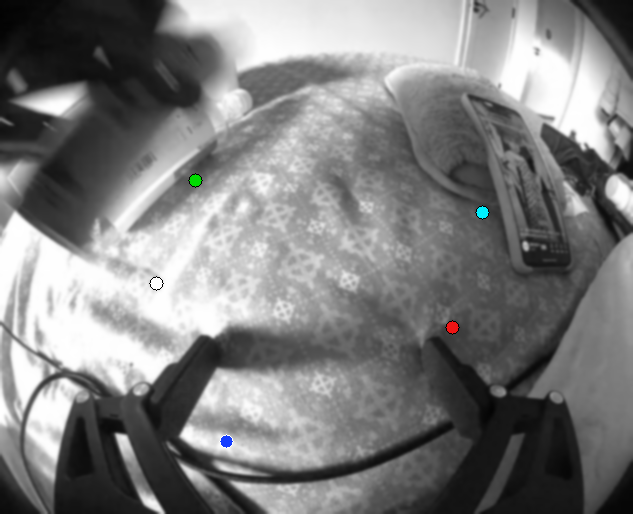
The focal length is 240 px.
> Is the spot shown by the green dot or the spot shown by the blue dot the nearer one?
the spot shown by the blue dot
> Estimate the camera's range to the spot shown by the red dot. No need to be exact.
approximately 121 mm
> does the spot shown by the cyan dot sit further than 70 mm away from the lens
yes
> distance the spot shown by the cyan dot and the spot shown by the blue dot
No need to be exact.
approximately 230 mm
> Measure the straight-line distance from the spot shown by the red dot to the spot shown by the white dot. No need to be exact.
approximately 190 mm
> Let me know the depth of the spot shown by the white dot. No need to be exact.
approximately 147 mm
